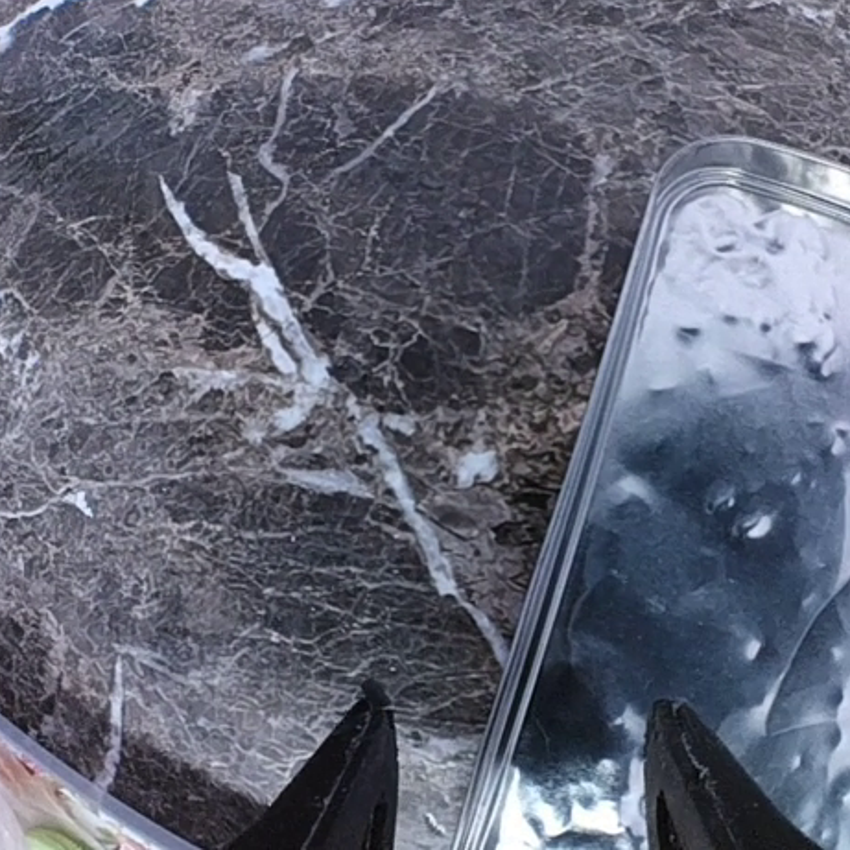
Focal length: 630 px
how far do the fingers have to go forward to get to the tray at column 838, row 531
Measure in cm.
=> 3.7
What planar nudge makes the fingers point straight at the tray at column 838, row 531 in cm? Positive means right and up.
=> (6.8, 1.1)
